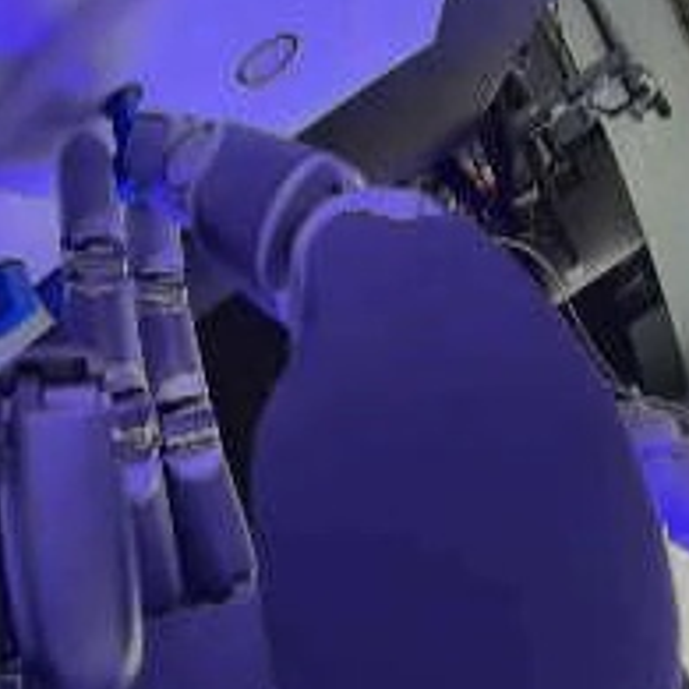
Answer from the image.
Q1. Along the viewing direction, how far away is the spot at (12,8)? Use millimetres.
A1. 66 millimeters

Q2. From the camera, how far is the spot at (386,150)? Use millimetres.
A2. 404 millimeters

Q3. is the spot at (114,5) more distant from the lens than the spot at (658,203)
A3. No

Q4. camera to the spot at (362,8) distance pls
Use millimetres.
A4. 160 millimeters

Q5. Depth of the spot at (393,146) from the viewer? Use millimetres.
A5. 406 millimeters

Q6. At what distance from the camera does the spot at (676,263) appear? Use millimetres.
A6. 2497 millimeters

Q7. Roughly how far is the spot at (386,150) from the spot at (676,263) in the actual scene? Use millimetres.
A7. 2876 millimeters

